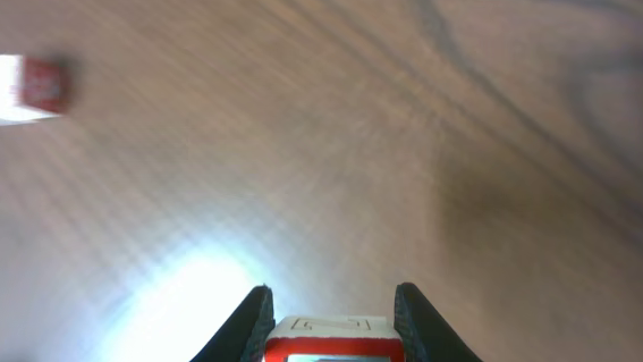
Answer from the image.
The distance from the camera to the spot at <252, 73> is 8 inches.
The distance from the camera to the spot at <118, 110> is 9 inches.
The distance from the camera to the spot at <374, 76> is 8 inches.
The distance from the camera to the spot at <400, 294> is 3 inches.
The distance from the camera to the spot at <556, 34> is 7 inches.
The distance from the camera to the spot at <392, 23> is 8 inches.
